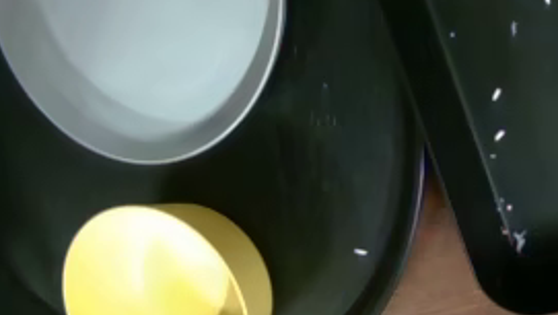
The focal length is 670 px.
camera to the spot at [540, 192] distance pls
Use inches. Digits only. 11.9
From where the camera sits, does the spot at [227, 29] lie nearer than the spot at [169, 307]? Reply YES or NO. YES
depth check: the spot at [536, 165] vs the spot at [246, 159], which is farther spot at [246, 159]
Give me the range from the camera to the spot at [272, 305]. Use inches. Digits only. 15.4
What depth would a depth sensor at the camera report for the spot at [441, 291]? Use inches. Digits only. 13.5
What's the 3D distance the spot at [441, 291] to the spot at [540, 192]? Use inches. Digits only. 3.1
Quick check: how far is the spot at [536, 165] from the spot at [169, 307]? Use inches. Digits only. 9.3
